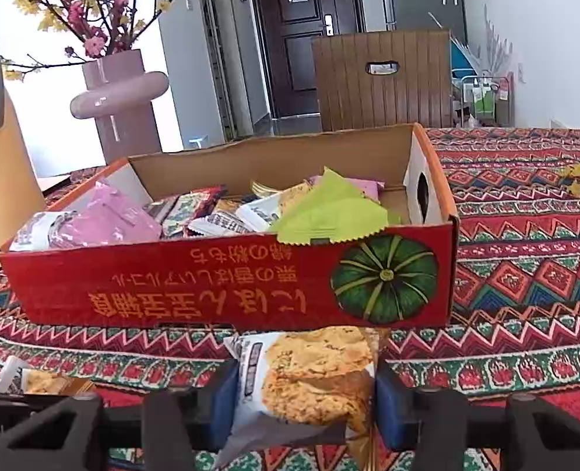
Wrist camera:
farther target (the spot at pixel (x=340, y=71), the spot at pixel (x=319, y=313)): the spot at pixel (x=340, y=71)
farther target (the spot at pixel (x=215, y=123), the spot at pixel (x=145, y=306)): the spot at pixel (x=215, y=123)
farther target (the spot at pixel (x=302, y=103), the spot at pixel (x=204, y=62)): the spot at pixel (x=302, y=103)
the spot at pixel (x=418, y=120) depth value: 116 cm
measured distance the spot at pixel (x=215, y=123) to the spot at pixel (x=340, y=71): 247 cm
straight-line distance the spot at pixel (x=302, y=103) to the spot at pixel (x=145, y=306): 478 cm
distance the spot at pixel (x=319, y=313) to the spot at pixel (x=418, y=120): 103 cm
